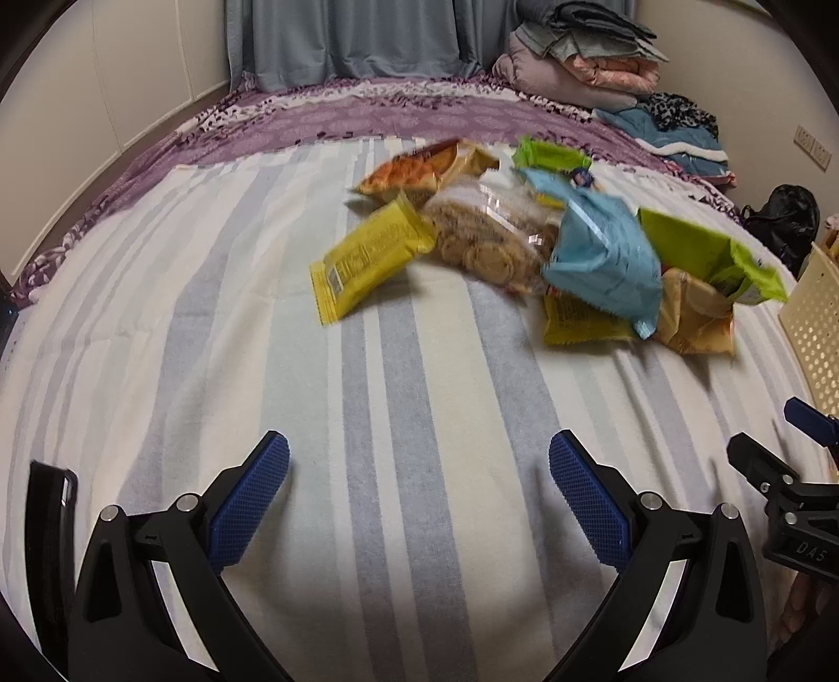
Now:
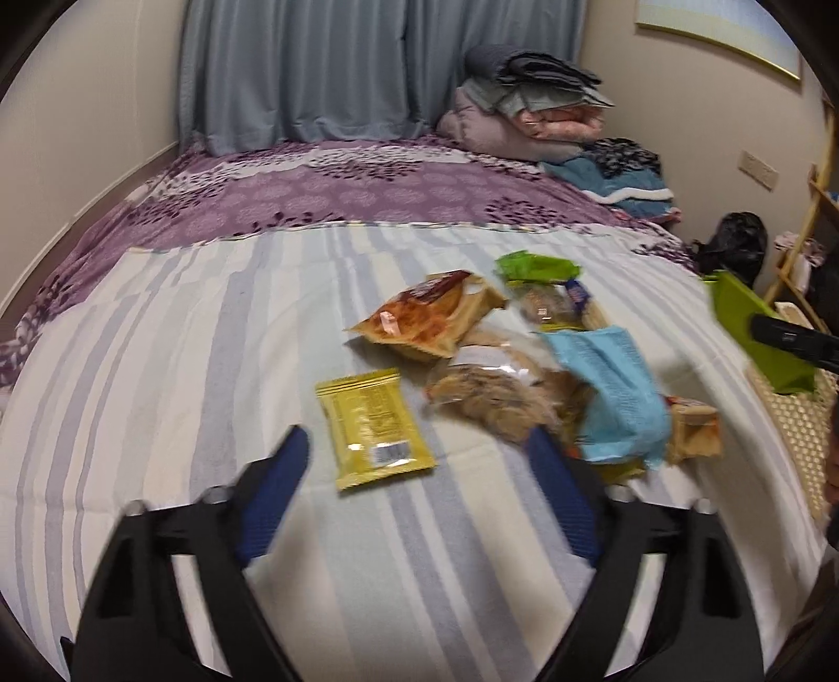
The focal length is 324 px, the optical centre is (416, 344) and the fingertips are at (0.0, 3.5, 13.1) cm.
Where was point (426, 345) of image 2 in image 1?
[408, 189]
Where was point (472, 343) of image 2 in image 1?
[452, 185]
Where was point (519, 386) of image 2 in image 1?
[491, 218]
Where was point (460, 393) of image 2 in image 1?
[436, 232]
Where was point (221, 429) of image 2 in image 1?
[219, 260]
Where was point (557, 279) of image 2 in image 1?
[565, 169]
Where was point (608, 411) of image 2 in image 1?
[579, 224]
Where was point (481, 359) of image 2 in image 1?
[453, 191]
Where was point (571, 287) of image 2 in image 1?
[577, 173]
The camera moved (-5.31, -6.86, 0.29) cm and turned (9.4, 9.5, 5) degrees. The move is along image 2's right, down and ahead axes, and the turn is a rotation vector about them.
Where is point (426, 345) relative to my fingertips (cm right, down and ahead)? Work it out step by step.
In image 1: (408, 189)
Lens distortion: too large to triangulate
Depth by eye ≈ 20.3 cm
Right of the camera = (x - centre x) * depth / focal length = (426 - 416) * 20.3 / 324 = 0.6 cm
Down from the camera = (y - centre y) * depth / focal length = (345 - 344) * 20.3 / 324 = 0.1 cm
Offset = (right, down, depth) - fingertips = (0.6, 0.1, 20.3) - (0.0, 3.5, 13.1) = (0.6, -3.4, 7.2) cm
Between the fingers? no
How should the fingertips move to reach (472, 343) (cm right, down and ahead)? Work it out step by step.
In image 1: (452, 185)
Lens distortion: too large to triangulate
Depth by eye ≈ 19.5 cm
Right of the camera = (x - centre x) * depth / focal length = (472 - 416) * 19.5 / 324 = 3.4 cm
Down from the camera = (y - centre y) * depth / focal length = (343 - 344) * 19.5 / 324 = -0.1 cm
Offset = (right, down, depth) - fingertips = (3.4, -0.1, 19.5) - (0.0, 3.5, 13.1) = (3.4, -3.6, 6.4) cm
Between the fingers? no
